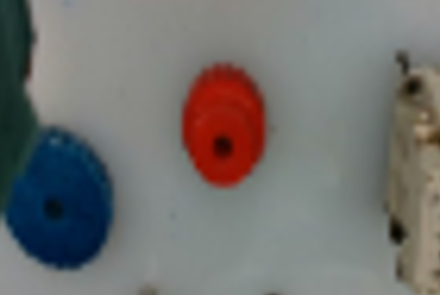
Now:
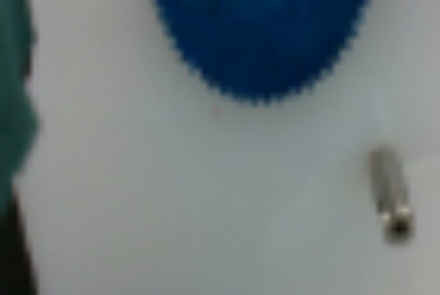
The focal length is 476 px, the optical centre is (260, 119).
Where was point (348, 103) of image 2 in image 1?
out of view
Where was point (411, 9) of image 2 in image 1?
out of view
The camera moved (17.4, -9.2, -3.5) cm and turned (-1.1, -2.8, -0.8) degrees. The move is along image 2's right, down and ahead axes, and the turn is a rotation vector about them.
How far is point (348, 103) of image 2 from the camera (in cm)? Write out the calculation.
Match in image 1: out of view, so can't triangulate
Estimated depth ≈ 35.0 cm
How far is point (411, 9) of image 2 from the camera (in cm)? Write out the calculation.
Match in image 1: out of view, so can't triangulate
Estimated depth ≈ 33.1 cm
